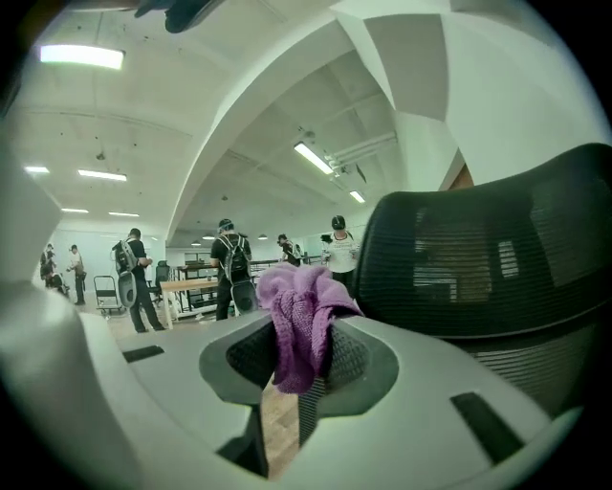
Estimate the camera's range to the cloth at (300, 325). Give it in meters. 0.094 meters
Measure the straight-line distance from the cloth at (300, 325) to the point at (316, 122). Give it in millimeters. 2793 millimeters
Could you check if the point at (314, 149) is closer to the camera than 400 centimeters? yes
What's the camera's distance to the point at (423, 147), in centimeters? 87.4 centimeters
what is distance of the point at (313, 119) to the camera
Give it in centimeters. 201.0 centimeters
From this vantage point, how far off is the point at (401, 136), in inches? 61.8 inches
